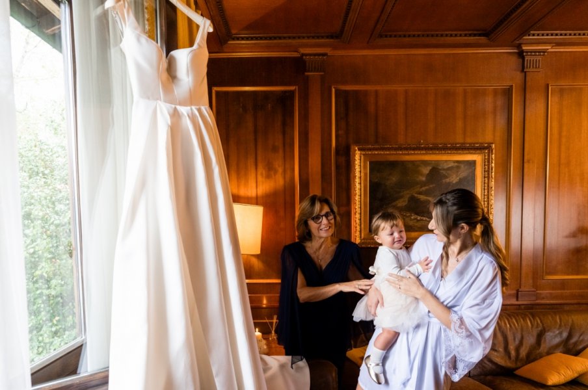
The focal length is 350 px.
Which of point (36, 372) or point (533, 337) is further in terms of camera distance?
point (533, 337)

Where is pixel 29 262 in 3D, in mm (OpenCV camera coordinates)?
(-579, 148, 778)

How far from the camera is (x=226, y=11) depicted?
8.16ft

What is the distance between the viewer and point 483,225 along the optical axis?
5.00 ft

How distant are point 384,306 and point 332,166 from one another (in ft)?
5.58

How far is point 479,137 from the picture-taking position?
3.21 m

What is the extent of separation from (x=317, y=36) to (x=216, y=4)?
911 millimetres

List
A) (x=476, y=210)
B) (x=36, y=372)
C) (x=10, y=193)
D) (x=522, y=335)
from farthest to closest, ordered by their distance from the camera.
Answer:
1. (x=522, y=335)
2. (x=476, y=210)
3. (x=36, y=372)
4. (x=10, y=193)

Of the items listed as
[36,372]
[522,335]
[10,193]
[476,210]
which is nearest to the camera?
[10,193]

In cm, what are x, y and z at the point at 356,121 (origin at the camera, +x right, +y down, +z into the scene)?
(56, -66, 319)

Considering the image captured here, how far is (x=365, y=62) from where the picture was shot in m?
3.17

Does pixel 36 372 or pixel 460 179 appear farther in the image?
pixel 460 179

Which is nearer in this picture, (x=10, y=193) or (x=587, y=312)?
(x=10, y=193)

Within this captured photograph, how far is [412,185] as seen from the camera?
318 cm

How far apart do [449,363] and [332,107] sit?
2.25 m

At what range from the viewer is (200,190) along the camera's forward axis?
835 millimetres

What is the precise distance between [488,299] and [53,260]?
4.88 ft

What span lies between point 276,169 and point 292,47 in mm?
1070

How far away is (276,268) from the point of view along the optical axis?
3.24 metres

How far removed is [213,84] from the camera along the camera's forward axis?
10.4ft

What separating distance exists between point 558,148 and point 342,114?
77.7 inches

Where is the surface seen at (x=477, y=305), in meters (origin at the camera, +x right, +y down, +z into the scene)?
(0.73, 0.44, 1.40)

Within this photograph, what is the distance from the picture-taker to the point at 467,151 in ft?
10.4
